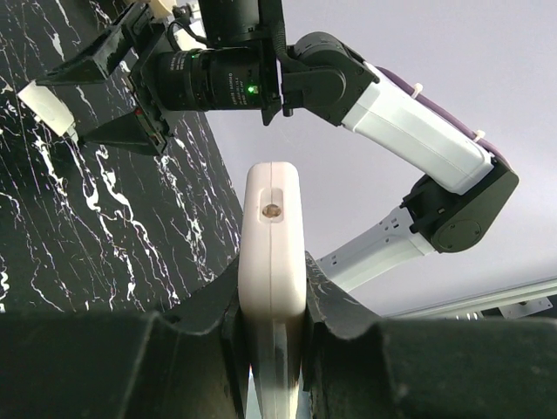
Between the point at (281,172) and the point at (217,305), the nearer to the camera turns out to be the point at (217,305).
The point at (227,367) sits 0.067m from the camera.
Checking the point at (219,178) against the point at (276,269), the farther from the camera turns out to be the point at (219,178).
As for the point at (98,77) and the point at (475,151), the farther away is the point at (475,151).
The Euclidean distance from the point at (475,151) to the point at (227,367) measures 0.376m.
